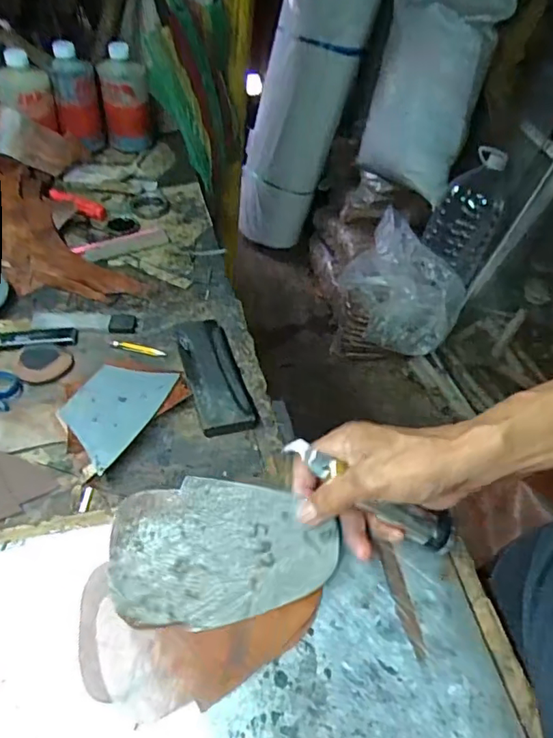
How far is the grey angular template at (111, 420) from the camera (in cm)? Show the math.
Endpoints: (179, 374), (88, 474)
Actual size ≈ 12.8 cm
Size in pixels = sqrt((179 - 88)^2 + (474 - 374)^2) = 135 px
Focal length ≈ 530 px
Distance from the camera = focal length * actual size / size in pixels = 530 * 12.8 / 135 = 50.3 cm
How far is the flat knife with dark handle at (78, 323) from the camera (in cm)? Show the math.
Endpoints: (31, 319), (138, 324)
Actual size ≈ 11.9 cm
Size in pixels = sqrt((138 - 31)^2 + (324 - 319)^2) = 107 px
Distance from the camera = focal length * actual size / size in pixels = 530 * 11.9 / 107 = 58.9 cm
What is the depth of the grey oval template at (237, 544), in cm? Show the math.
Endpoints: (108, 553), (340, 553)
Actual size ≈ 16.6 cm
Size in pixels = 340 - 108 = 232 px
Distance from the camera = focal length * actual size / size in pixels = 530 * 16.6 / 232 = 37.9 cm
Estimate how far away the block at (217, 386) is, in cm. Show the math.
Endpoints: (199, 321), (233, 433)
Actual size ≈ 12.3 cm
Size in pixels = sqrt((233 - 199)^2 + (433 - 321)^2) = 117 px
Distance from the camera = focal length * actual size / size in pixels = 530 * 12.3 / 117 = 55.7 cm
